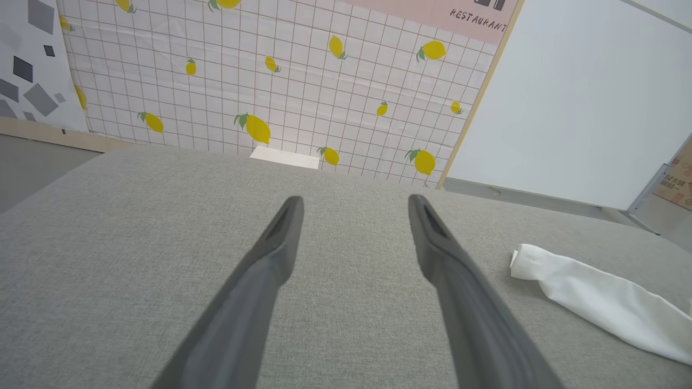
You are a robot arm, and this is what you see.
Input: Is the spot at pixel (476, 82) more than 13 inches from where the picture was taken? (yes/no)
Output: yes
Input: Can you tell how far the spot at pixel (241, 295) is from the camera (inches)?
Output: about 2.5 inches
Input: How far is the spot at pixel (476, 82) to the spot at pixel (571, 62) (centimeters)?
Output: about 47.6 centimeters
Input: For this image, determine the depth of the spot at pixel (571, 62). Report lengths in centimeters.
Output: about 93.6 centimeters
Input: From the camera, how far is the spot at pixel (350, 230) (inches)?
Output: about 11.4 inches
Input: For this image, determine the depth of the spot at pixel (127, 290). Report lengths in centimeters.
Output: about 18.7 centimeters
